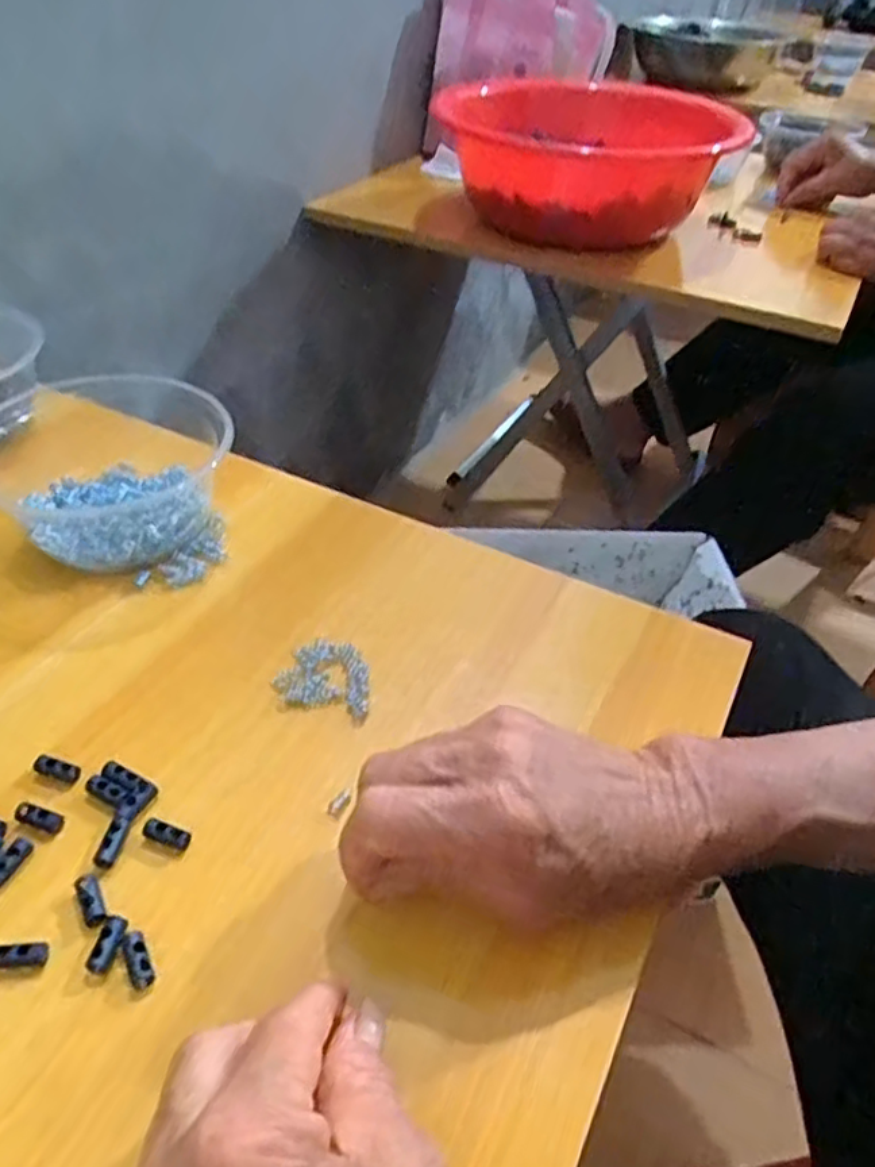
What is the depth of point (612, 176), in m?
0.824
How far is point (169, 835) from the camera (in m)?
0.312
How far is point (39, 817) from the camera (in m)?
0.315
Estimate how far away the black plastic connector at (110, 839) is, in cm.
31.1
